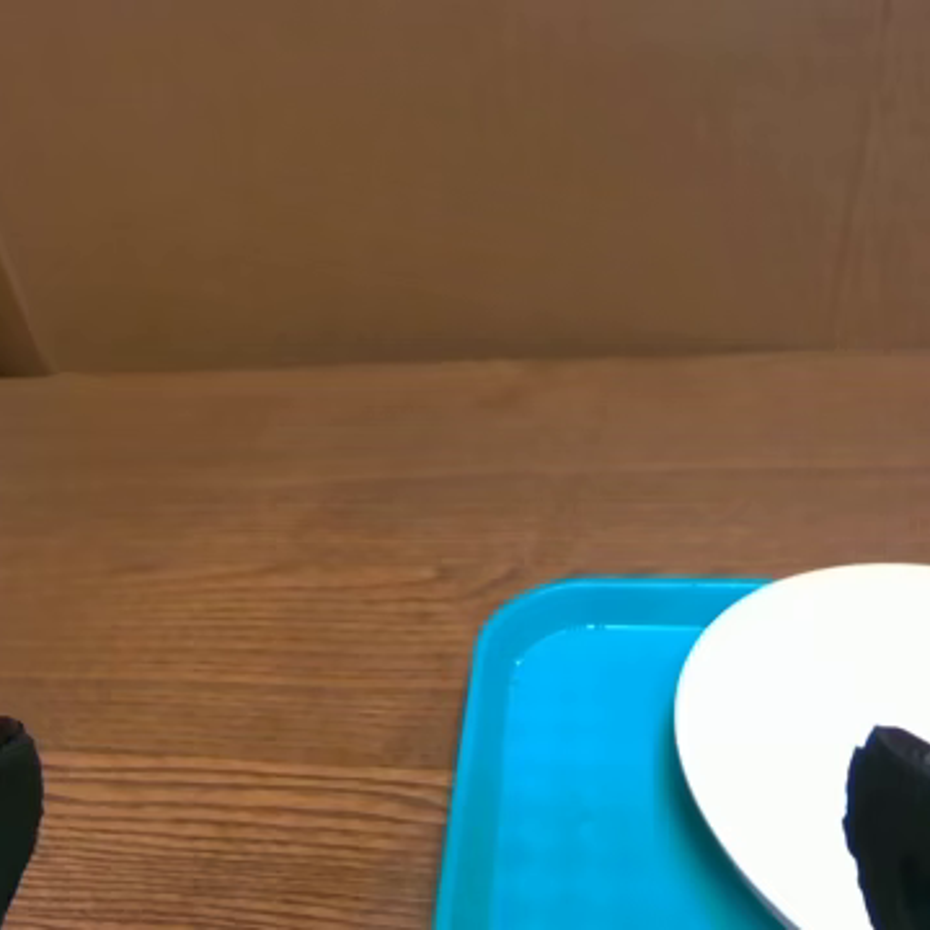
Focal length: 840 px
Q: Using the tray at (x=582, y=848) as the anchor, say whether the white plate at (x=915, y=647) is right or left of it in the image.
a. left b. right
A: b
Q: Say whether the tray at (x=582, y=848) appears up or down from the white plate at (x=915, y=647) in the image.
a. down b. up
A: a
